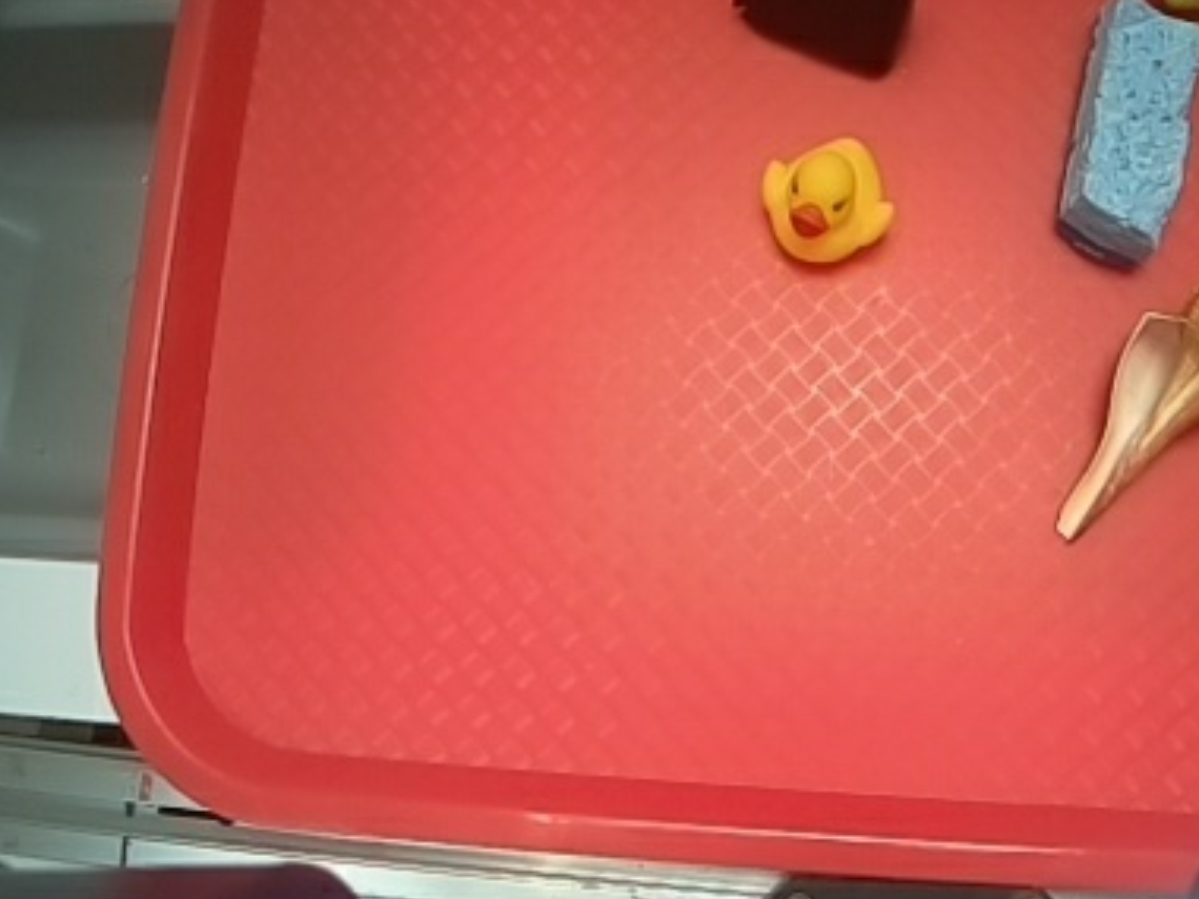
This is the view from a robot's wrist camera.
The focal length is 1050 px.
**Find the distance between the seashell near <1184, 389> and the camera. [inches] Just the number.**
10.6

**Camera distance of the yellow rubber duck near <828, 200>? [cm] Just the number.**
27.3

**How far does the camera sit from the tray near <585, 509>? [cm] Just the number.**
29.1

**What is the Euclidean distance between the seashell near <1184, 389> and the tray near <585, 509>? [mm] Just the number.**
164

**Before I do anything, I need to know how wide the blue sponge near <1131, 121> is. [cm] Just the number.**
3.0

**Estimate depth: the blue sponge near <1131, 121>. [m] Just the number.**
0.273

